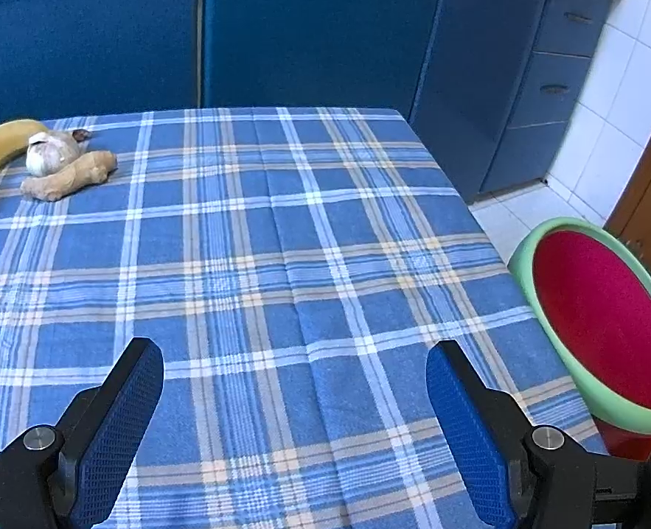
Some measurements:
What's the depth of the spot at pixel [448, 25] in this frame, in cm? 81.6 cm.
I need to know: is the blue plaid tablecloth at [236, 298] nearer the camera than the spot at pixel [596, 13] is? yes
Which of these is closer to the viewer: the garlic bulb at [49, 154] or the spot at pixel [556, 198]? That's the garlic bulb at [49, 154].
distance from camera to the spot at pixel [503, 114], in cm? It's about 111.8 cm away.
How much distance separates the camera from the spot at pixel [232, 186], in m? 0.389 m.
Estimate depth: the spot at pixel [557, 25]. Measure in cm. Roughly 97.8 cm.
